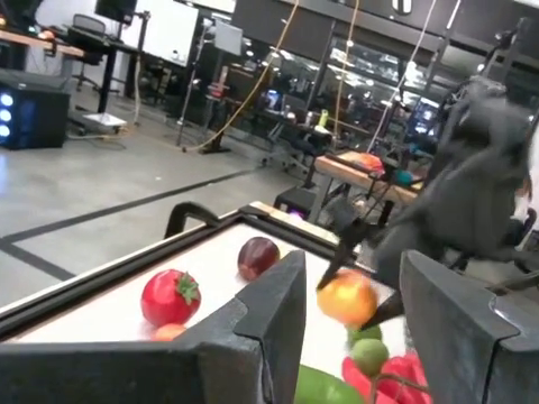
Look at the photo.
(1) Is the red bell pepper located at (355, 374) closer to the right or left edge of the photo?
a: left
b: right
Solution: b
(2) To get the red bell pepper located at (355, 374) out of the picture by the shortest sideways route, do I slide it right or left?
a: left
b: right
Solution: b
